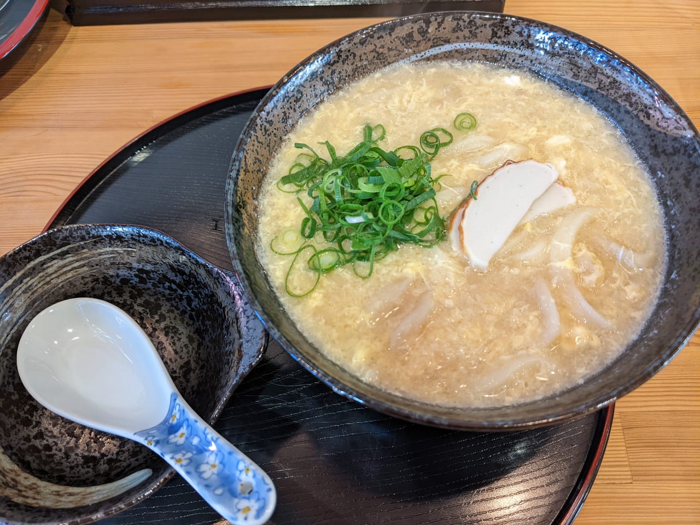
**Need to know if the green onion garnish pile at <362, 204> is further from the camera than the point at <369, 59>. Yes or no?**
no

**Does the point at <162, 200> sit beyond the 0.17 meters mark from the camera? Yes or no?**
yes

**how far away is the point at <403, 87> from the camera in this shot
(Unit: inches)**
approx. 12.5 inches

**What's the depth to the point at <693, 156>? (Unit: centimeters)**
approx. 26.4 centimeters

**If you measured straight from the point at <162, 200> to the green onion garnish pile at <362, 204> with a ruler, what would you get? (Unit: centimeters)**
approx. 10.8 centimeters

